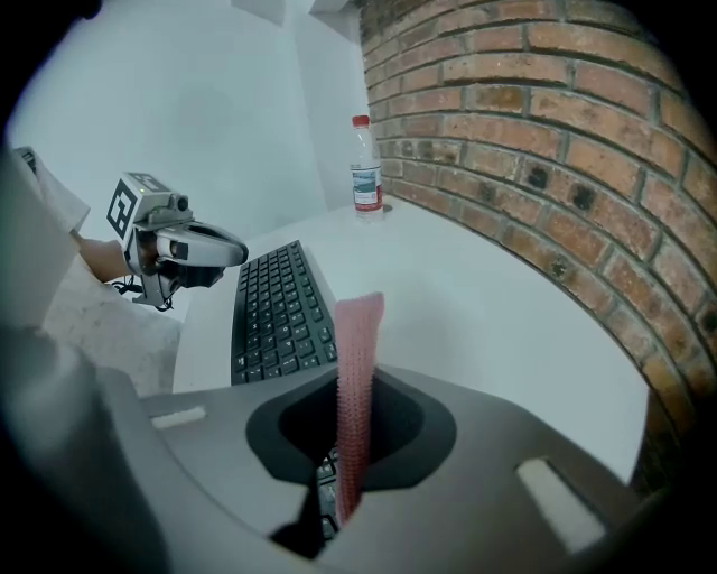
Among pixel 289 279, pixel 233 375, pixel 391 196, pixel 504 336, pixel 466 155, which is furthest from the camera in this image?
pixel 391 196

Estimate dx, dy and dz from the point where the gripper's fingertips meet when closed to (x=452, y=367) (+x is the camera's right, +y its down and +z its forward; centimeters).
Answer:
(10.1, 3.5, 4.4)

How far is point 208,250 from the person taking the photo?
0.141 meters

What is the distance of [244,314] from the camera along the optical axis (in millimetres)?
198

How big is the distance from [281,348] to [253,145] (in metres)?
0.614

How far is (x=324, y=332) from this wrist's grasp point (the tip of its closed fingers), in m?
0.065

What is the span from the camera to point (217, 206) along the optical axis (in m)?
0.465

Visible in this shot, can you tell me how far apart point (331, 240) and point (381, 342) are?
0.813ft

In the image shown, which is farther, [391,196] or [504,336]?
[391,196]

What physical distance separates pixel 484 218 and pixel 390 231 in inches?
7.96

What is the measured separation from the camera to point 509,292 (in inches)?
8.03

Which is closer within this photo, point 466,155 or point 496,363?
point 496,363

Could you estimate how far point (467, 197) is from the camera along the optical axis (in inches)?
11.99

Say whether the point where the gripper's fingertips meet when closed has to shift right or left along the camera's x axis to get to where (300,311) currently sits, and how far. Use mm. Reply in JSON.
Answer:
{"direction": "left", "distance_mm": 62}

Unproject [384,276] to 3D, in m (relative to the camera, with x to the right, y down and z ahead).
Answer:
(0.038, -0.007, 0.257)

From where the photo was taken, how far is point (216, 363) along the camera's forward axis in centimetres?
17.4

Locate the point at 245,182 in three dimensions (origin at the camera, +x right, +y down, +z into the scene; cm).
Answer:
(-38.5, -33.4, 45.9)

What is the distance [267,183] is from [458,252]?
0.607m

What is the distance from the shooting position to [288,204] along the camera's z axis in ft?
1.810

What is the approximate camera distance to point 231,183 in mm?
445

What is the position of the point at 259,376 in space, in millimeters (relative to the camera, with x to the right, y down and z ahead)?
(-98, 92, 138)

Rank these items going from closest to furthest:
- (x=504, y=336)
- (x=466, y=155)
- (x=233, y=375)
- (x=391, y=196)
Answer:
(x=233, y=375) → (x=504, y=336) → (x=466, y=155) → (x=391, y=196)

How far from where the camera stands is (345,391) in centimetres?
7.4

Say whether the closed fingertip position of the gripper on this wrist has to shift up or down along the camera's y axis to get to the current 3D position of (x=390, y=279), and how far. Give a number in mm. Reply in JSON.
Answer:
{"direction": "up", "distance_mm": 55}

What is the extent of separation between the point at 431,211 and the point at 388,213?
0.387 feet

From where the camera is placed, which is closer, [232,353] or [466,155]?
[232,353]

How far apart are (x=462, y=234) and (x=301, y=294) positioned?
333 millimetres
